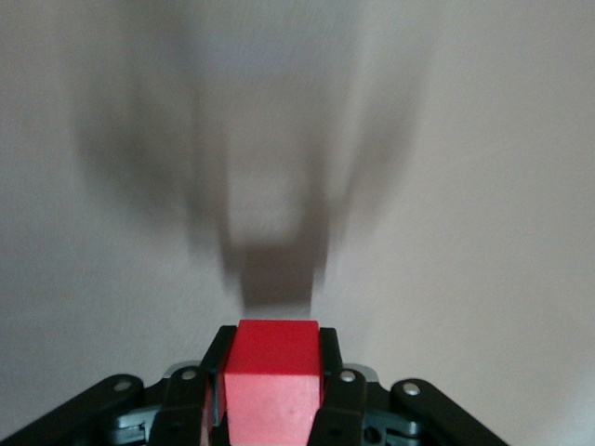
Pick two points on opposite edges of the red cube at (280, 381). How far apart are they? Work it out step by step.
Actual size ~ 3.3 cm
Edge pixels: (225, 383), (321, 381)
Size in the image = sqrt((321 - 225)**2 + (383 - 381)**2) = 96 px
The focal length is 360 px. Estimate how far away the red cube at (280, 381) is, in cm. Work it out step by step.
Depth = focal length * actual size / size in the image = 360 * 3.3 / 96 = 12.4 cm
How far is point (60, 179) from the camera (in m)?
0.156
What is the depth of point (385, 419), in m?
0.105
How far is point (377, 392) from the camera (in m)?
0.116
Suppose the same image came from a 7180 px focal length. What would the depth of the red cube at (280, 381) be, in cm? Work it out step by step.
Depth = focal length * actual size / size in the image = 7180 * 3.3 / 96 = 246.8 cm
